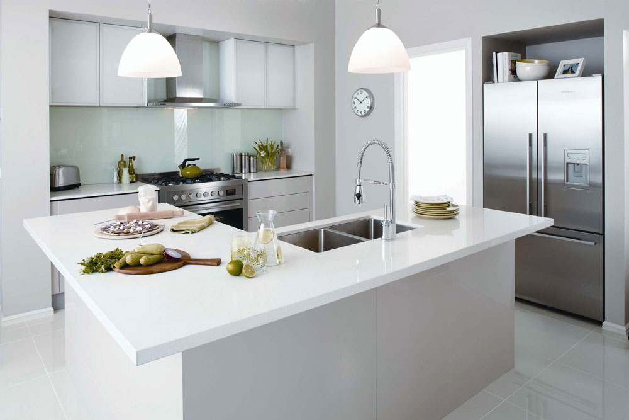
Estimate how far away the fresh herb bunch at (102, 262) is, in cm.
187.8
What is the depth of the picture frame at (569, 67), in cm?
369.5
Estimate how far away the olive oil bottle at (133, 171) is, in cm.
475.4
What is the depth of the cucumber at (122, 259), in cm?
186.8
